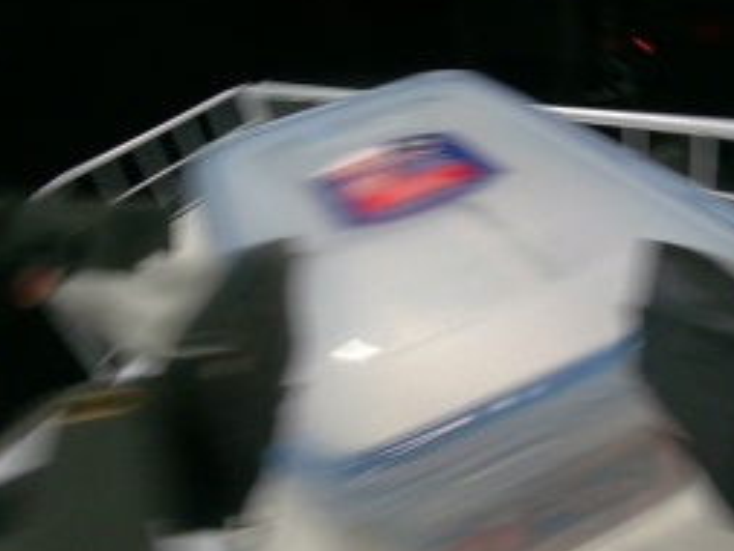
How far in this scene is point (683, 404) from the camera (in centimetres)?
8.1

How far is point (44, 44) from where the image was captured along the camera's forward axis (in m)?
0.68

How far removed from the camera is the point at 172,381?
73mm

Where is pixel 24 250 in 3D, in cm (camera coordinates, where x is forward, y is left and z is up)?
(22.2, 11.7, 0.9)

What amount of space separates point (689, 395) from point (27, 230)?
214mm

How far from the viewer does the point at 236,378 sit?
7.4 cm

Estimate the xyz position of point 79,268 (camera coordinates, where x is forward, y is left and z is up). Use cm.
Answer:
(22.5, 10.0, 0.3)

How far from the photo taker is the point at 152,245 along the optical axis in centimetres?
23.7

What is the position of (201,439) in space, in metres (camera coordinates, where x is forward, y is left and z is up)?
(0.075, 0.019, -0.019)

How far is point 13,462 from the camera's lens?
532mm

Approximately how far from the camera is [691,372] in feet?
0.26

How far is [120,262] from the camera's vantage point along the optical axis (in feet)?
0.75

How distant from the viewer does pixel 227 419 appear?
7.6 centimetres
